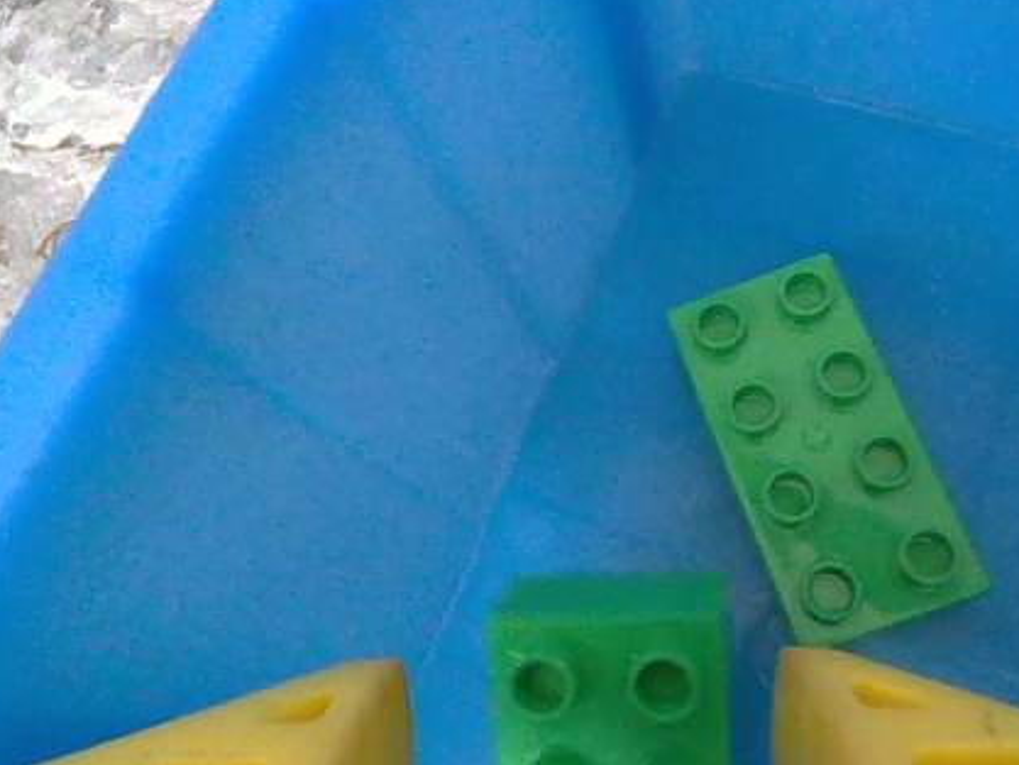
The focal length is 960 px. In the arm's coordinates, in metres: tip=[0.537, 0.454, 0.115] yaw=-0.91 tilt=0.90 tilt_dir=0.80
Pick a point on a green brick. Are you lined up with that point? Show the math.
Green brick: pixel (612, 756)
Where the gripper would land if lowered vertically: (609, 707)
Gap right in the picture ≈ 0.000 m
Gap up in the picture ≈ -0.005 m
Picture right, in the arm's axes = (cos(yaw), sin(yaw)) = (cos(-0.91), sin(-0.91)) = (0.614, -0.790)
Picture up, in the arm's axes = (-sin(yaw), cos(yaw)) = (0.790, 0.614)
Move = gap right × picture right + gap up × picture up = 0.000 × (0.614, -0.790) + (-0.005) × (0.790, 0.614) = (-0.004, -0.003) m
Target = tip + move = (0.537, 0.454) + (-0.004, -0.003) = (0.533, 0.451) m
Length of the move = √((-0.004)² + (-0.003)²) = 0.005 m
Lined up (within 0.02 m)? 0.005 < 0.02, so yes
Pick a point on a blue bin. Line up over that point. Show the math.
Blue bin: pixel (411, 238)
Where the gripper would land if lowered vertically: (609, 707)
Gap right in the picture ≈ -0.025 m
Gap up in the picture ≈ 0.060 m
Picture right, in the arm's axes = (cos(yaw), sin(yaw)) = (cos(-0.91), sin(-0.91)) = (0.614, -0.790)
Picture up, in the arm's axes = (-sin(yaw), cos(yaw)) = (0.790, 0.614)
Move = gap right × picture right + gap up × picture up = -0.025 × (0.614, -0.790) + 0.060 × (0.790, 0.614) = (0.032, 0.057) m
Target = tip + move = (0.537, 0.454) + (0.032, 0.057) = (0.569, 0.511) m
Length of the move = √(0.032² + 0.057²) = 0.065 m
Lined up before the move (within 0.02 m)? 0.065 ≥ 0.02, so no
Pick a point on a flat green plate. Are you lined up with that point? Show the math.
Flat green plate: pixel (829, 448)
Where the gripper would land if lowered vertically: (609, 707)
Gap right in the picture ≈ 0.030 m
Gap up in the picture ≈ 0.042 m
Picture right, in the arm's axes = (cos(yaw), sin(yaw)) = (cos(-0.91), sin(-0.91)) = (0.614, -0.790)
Picture up, in the arm's axes = (-sin(yaw), cos(yaw)) = (0.790, 0.614)
Move = gap right × picture right + gap up × picture up = 0.030 × (0.614, -0.790) + 0.042 × (0.790, 0.614) = (0.052, 0.002) m
Target = tip + move = (0.537, 0.454) + (0.052, 0.002) = (0.589, 0.456) m
Length of the move = √(0.052² + 0.002²) = 0.052 m
Lined up (within 0.02 m)? 0.052 ≥ 0.02, so no
